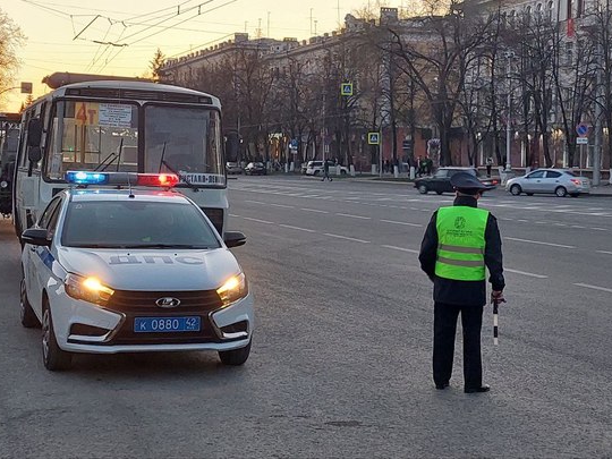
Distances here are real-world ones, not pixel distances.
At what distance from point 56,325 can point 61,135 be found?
697 centimetres

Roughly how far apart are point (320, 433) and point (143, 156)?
8.73 m

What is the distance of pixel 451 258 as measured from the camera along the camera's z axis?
7671 millimetres

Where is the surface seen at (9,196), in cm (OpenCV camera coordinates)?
(-623, -69, 2114)

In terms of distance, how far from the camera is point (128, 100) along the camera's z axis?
576 inches

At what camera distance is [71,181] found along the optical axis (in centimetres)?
1410

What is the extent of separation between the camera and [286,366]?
28.5ft

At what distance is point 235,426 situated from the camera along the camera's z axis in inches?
264

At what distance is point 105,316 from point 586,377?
395 cm

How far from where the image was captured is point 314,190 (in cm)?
5284

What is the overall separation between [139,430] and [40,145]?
8.91 m

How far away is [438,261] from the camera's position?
25.5 feet

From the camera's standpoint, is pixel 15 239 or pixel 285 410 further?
pixel 15 239

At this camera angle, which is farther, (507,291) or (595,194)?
(595,194)

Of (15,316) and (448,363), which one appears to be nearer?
(448,363)

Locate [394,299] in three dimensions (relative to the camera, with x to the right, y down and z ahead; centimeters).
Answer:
(114, 90, 1277)

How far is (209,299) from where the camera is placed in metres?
8.08

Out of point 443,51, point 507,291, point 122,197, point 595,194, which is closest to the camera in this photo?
point 122,197

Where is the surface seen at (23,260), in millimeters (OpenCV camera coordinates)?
(-3075, 333, 10929)

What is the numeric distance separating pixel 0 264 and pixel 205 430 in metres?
11.1

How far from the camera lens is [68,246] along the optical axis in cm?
892

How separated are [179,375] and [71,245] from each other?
1637 millimetres

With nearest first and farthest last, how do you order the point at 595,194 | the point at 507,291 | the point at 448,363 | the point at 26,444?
the point at 26,444 → the point at 448,363 → the point at 507,291 → the point at 595,194
